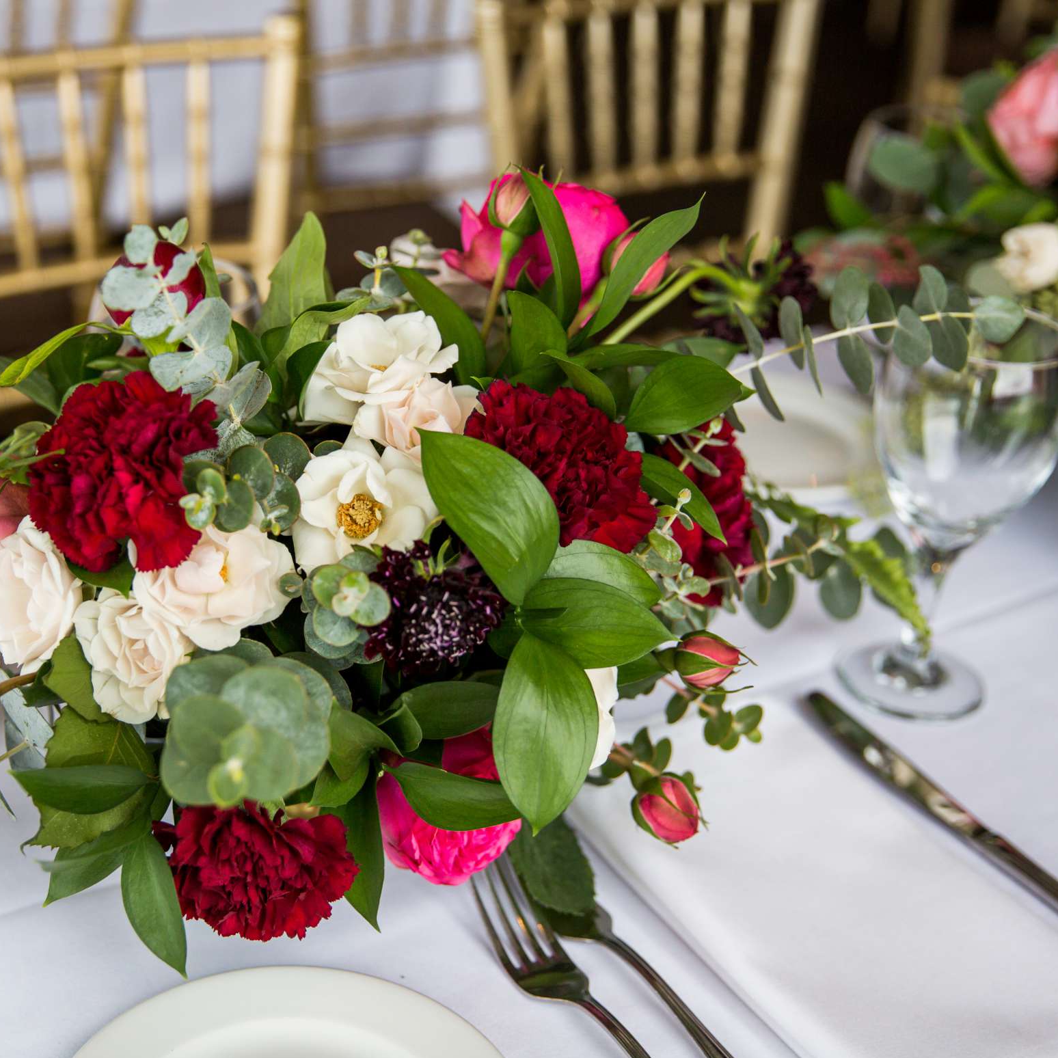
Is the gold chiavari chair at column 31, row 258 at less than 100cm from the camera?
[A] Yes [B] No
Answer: [B] No
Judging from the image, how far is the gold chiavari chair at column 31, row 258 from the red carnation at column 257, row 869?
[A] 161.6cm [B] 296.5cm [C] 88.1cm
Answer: [C] 88.1cm
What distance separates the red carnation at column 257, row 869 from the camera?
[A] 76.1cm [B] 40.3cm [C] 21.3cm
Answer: [A] 76.1cm
